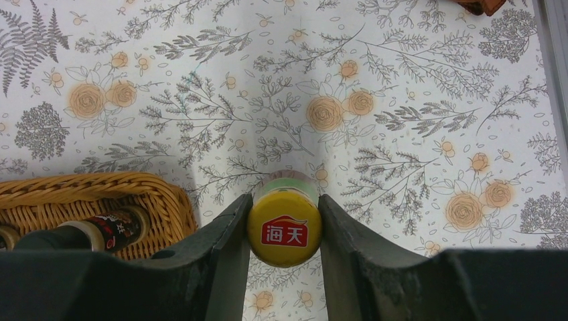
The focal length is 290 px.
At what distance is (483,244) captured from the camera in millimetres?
305

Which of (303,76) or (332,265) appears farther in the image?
(303,76)

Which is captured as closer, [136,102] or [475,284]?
[475,284]

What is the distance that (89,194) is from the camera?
27.6 cm

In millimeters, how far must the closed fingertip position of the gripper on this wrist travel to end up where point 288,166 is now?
162

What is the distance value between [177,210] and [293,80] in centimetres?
17.8

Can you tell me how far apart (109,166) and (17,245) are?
5.17 inches

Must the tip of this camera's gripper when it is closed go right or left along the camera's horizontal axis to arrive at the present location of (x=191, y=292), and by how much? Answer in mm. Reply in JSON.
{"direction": "left", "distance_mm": 18}

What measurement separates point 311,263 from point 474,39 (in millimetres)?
302

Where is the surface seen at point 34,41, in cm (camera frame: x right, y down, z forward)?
(-28.1, -13.7, 32.0)

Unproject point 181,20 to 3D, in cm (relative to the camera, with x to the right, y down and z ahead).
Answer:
(-11.7, -15.9, 31.9)

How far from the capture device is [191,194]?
311 mm

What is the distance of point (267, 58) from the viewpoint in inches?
12.44

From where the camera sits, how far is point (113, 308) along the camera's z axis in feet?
0.120

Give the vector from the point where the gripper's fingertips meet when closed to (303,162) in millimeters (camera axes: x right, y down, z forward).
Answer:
(18, -20, 162)

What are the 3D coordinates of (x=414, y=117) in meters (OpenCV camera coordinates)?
(0.138, -0.050, 0.311)

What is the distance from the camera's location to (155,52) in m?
0.318

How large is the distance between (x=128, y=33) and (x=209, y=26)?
91 millimetres

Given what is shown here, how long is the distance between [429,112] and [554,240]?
190mm

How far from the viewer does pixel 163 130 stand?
314 millimetres

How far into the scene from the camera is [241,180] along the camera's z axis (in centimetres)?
31.1

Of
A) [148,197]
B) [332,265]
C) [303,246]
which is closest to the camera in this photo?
[332,265]

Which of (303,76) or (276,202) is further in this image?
(303,76)

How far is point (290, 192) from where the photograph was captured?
121 mm

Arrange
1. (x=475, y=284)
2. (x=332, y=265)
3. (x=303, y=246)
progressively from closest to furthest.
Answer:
(x=475, y=284)
(x=332, y=265)
(x=303, y=246)

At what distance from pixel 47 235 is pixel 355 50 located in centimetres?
31.7

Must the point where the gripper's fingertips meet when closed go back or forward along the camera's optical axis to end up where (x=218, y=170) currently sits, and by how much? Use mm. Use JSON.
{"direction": "forward", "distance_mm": 162}
